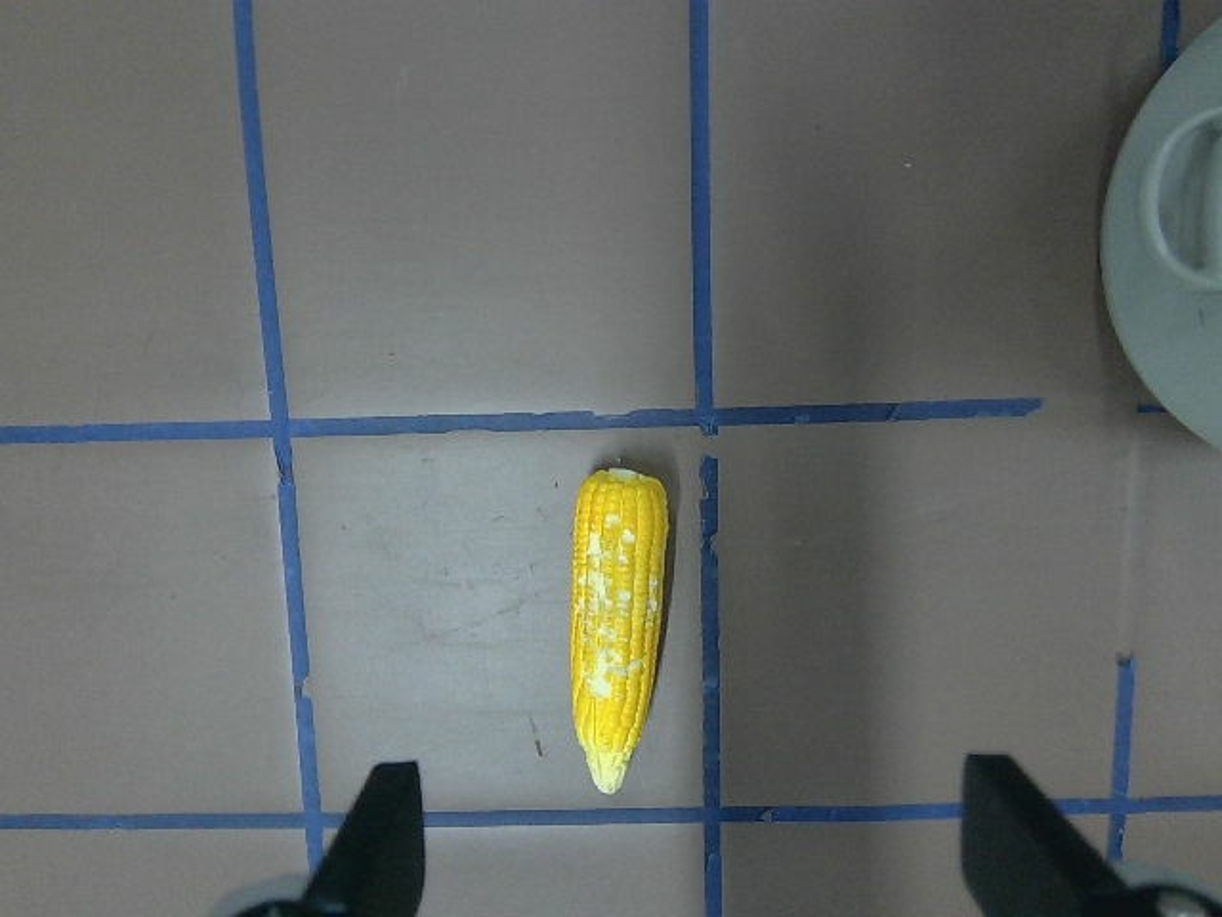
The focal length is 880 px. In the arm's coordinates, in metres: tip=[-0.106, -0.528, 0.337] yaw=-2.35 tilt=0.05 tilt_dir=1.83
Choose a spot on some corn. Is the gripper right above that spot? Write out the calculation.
Corn: at (621, 631)
Where the gripper would land: (654, 486)
Error right in the image ≈ -0.017 m
Error up in the image ≈ -0.072 m
Image right, in the arm's axes = (cos(yaw), sin(yaw)) = (cos(-2.35), sin(-2.35)) = (-0.703, -0.711)
Image up, in the arm's axes = (-sin(yaw), cos(yaw)) = (0.711, -0.703)
Move = error right · image right + error up · image up = -0.017 · (-0.703, -0.711) + (-0.072) · (0.711, -0.703) = (-0.039, 0.063) m
Target = tip + move = (-0.106, -0.528) + (-0.039, 0.063) = (-0.145, -0.465) m
Length of the move = √((-0.039)² + 0.063²) = 0.074 m
Lined up (within 0.02 m)? 0.074 ≥ 0.02, so no
